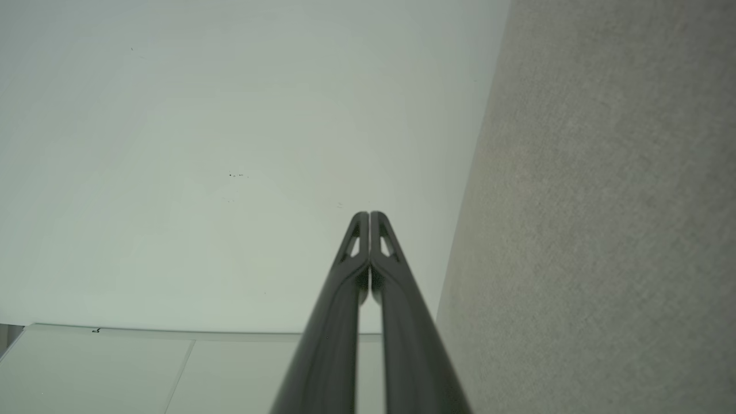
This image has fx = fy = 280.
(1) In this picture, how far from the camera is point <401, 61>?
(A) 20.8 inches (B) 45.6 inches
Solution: A
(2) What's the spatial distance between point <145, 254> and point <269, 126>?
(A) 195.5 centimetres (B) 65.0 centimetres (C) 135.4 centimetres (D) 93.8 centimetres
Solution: B
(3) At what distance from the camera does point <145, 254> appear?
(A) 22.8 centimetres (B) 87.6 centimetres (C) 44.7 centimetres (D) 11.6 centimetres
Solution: B
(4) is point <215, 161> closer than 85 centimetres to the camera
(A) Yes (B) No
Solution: A
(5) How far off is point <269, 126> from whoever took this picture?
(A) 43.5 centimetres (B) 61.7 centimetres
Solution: B
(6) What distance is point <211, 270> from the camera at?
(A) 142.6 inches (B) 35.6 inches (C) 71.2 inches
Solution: B
